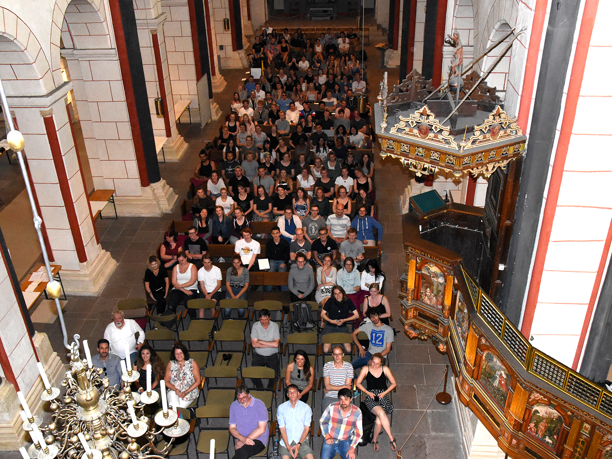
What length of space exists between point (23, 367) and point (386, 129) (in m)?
5.63

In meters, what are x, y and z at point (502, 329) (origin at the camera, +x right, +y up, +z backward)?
(1.70, -0.87, -5.25)

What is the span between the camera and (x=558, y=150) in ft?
18.2

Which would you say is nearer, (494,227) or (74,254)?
(494,227)

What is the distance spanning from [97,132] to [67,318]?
4.22 meters

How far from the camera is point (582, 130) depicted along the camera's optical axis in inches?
212

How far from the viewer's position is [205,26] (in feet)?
58.4

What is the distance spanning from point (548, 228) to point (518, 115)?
120 centimetres

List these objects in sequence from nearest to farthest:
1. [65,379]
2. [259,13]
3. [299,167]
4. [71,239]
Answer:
[65,379] → [71,239] → [299,167] → [259,13]

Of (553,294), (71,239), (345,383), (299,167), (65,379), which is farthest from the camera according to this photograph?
(299,167)

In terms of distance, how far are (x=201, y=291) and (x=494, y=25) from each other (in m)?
5.75

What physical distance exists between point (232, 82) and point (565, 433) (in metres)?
19.4

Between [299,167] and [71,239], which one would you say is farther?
[299,167]

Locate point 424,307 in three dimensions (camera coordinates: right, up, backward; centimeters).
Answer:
(132, -87, -674)

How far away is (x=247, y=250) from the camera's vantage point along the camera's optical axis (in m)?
9.88

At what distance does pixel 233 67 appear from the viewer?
2426 cm

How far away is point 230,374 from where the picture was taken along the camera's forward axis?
7706mm

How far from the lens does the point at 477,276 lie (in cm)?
742

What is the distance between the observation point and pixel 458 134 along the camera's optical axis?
20.0 feet

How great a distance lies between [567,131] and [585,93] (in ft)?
1.16

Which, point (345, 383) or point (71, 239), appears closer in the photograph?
point (345, 383)

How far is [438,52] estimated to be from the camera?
11.5m

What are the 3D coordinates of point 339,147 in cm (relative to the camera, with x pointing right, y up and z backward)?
(72, 178, -1320)
